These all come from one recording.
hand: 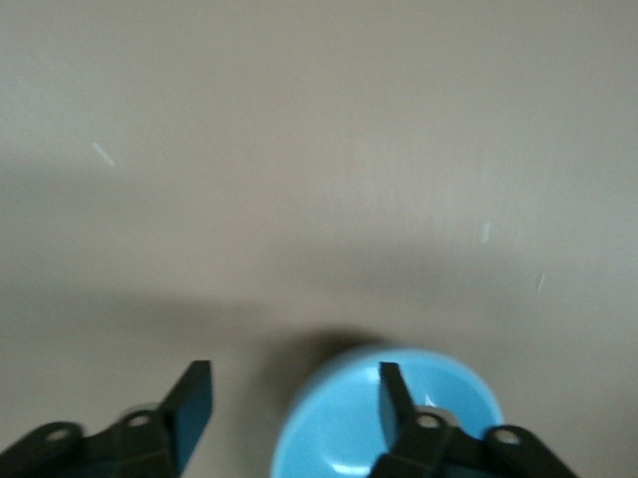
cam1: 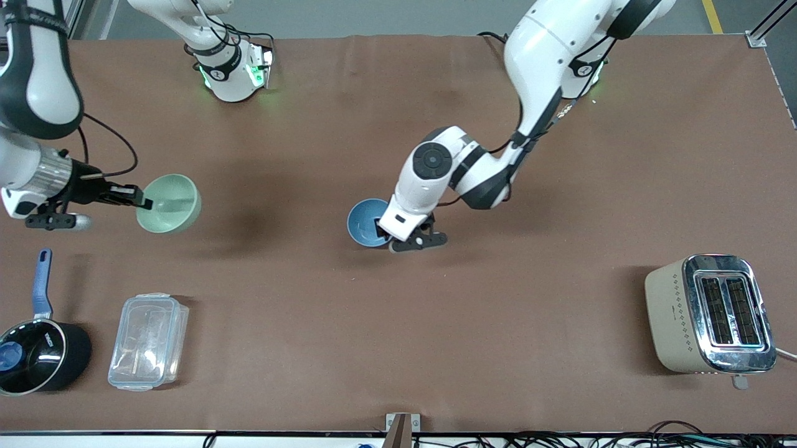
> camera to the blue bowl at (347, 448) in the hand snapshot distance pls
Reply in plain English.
The blue bowl at (347, 448) in the hand snapshot has a depth from the camera of 26.4 centimetres.
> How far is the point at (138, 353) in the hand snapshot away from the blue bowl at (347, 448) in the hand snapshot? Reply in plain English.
The actual distance between the point at (138, 353) in the hand snapshot and the blue bowl at (347, 448) in the hand snapshot is close to 14.5 centimetres.
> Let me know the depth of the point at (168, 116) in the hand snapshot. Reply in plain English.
The point at (168, 116) in the hand snapshot appears at a camera distance of 22.3 centimetres.
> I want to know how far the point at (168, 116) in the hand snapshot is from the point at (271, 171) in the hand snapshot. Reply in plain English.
Measured point to point, the point at (168, 116) in the hand snapshot and the point at (271, 171) in the hand snapshot are 6.4 centimetres apart.
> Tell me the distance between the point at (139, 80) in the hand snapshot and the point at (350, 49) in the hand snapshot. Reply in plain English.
As the crow flies, the point at (139, 80) in the hand snapshot to the point at (350, 49) in the hand snapshot is 11.9 centimetres.
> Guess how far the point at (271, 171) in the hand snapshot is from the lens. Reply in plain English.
The point at (271, 171) in the hand snapshot appears at a camera distance of 23.7 centimetres.
